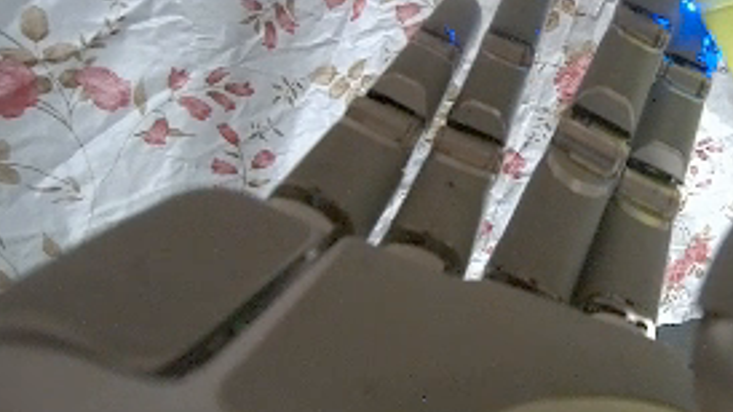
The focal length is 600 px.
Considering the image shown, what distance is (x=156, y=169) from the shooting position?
631 millimetres

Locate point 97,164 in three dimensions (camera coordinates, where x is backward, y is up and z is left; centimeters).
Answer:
(-61.2, 3.7, 21.3)

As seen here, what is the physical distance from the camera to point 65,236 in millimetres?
644

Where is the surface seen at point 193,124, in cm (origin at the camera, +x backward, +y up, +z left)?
(-61.4, 7.1, 14.3)

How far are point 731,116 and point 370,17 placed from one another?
0.467m

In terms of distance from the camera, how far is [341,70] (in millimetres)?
591

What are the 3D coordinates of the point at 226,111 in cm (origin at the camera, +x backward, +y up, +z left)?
(-60.7, 8.2, 11.7)

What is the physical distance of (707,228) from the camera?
0.793m

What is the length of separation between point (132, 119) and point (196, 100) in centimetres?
4.9

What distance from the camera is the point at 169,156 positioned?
0.628 meters

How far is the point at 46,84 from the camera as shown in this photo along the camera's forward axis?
0.562 meters

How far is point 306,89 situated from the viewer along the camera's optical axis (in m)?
0.593

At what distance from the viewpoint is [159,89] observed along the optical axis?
0.589m

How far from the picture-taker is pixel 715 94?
0.642m
